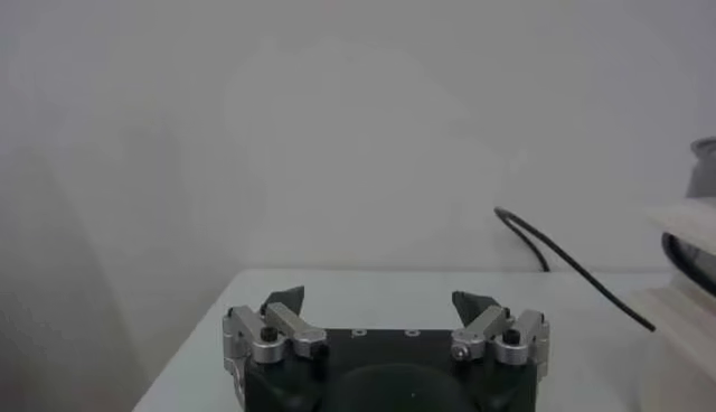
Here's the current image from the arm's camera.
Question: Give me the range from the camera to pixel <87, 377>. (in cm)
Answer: 58.4 cm

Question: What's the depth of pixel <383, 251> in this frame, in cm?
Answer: 52.3 cm

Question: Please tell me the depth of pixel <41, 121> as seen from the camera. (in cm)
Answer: 46.9 cm

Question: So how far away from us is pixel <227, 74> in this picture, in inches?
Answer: 17.8 in

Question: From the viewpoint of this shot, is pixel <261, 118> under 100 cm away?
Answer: yes

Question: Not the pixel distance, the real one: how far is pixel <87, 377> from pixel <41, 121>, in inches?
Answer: 15.8 in

